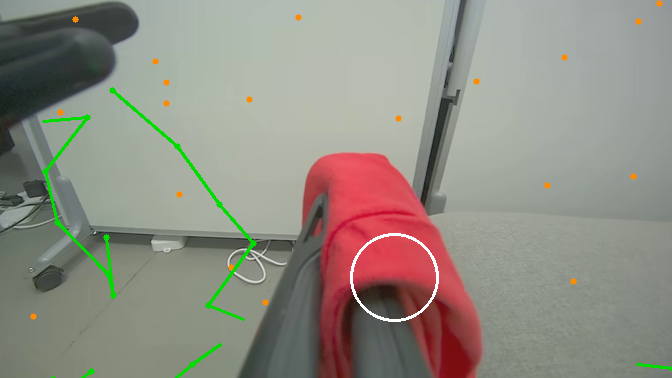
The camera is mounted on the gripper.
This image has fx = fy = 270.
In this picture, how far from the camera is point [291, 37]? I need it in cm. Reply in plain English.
It's roughly 56.2 centimeters from the lens.
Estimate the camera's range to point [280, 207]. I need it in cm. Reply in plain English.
The camera is 76.1 centimeters from point [280, 207].
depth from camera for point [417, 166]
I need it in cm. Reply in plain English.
Roughly 69.5 centimeters.
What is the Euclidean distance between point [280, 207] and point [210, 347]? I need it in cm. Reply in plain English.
Approximately 36.3 centimeters.
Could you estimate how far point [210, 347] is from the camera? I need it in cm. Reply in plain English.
It's about 57.9 centimeters away.
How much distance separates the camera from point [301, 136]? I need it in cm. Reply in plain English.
Estimated at 66.4 centimeters.
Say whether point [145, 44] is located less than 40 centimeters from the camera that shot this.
No
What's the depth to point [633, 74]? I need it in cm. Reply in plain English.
I'd say 55.8 centimeters.
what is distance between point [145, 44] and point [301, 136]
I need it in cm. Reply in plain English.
Estimated: 38.9 centimeters.
